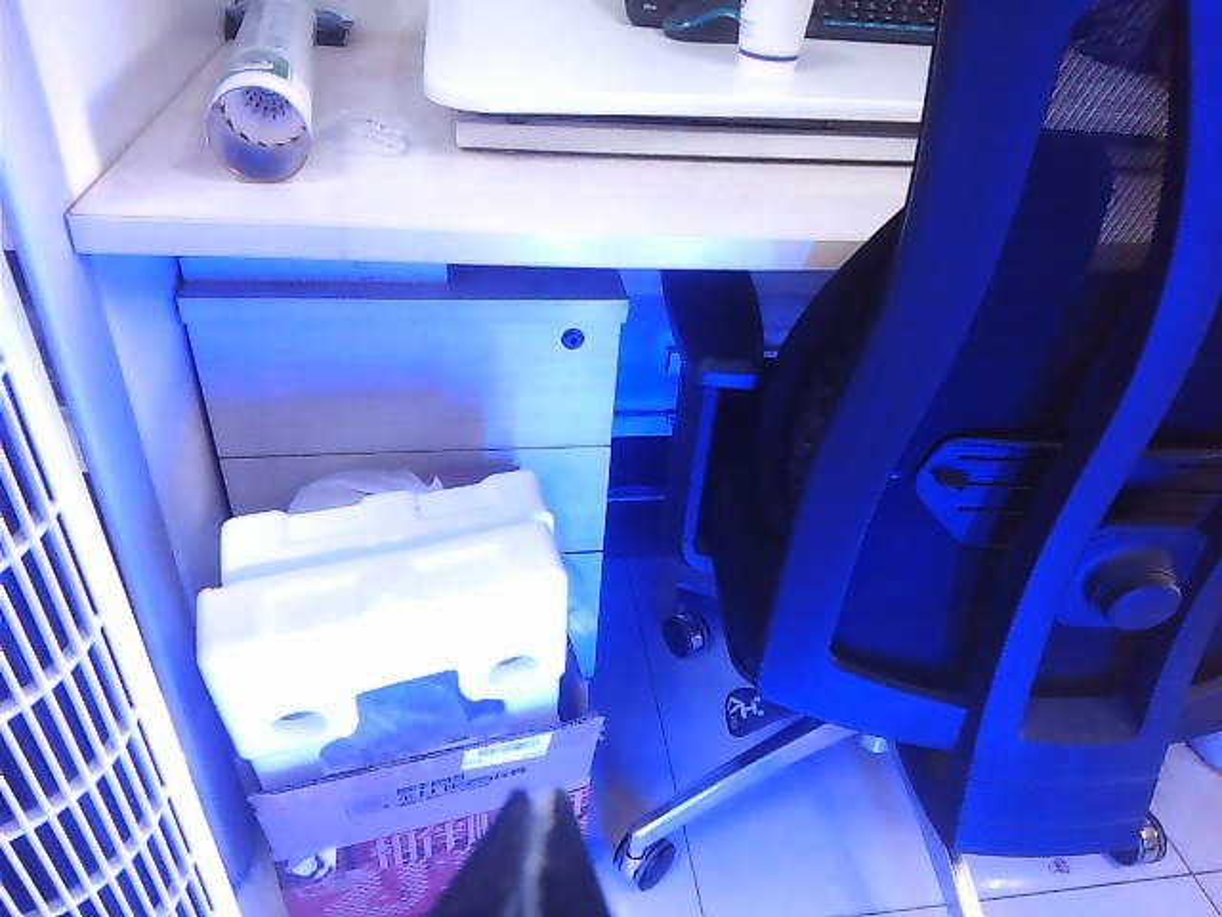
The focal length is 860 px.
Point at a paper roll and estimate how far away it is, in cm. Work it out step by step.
Pixel: (270, 86)
Edge pixels: (217, 88), (311, 91)
Apparent size = √((311 - 217)² + (91 - 88)²) = 94 px
True size ≈ 6.2 cm
Depth = focal length × true size / apparent size = 860 × 6.2 / 94 = 56.7 cm
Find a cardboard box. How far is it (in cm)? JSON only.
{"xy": [411, 805], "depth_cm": 77.8}
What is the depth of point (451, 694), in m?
0.76
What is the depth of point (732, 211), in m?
0.65
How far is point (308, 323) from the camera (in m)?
0.78
